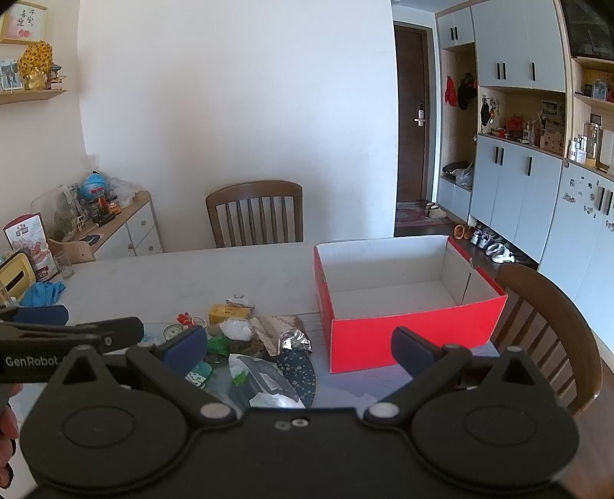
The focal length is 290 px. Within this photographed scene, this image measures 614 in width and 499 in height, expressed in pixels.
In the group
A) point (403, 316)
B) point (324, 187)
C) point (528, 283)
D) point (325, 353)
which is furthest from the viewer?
point (324, 187)

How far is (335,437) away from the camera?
49 mm

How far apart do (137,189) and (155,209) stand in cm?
14.4

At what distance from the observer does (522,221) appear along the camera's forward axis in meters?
1.680

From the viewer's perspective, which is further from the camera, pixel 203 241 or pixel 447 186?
pixel 447 186

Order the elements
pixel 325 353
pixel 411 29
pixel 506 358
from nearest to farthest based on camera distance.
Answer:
pixel 506 358 → pixel 325 353 → pixel 411 29

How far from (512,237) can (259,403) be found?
2.343 metres

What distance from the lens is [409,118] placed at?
266.1cm

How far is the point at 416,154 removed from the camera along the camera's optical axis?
2873 millimetres

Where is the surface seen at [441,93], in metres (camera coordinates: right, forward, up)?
(1.471, 2.348, 1.776)

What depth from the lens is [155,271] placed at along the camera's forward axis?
2.233 feet

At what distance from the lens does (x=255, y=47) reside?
1006 millimetres

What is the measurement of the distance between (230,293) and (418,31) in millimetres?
3303

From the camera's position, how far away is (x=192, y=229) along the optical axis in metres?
1.412

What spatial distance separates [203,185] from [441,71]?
2.684 m

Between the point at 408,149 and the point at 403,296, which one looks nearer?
the point at 403,296

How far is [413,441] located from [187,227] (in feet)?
4.939

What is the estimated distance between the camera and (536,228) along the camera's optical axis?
5.048ft

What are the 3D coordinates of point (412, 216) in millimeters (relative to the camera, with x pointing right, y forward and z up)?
(1154, 2790, 475)

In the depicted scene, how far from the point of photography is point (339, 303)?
0.537 metres

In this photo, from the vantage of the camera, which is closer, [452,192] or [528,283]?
[528,283]

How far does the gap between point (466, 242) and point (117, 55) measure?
2910 mm

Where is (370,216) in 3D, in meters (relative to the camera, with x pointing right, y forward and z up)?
(0.373, 1.490, 0.245)
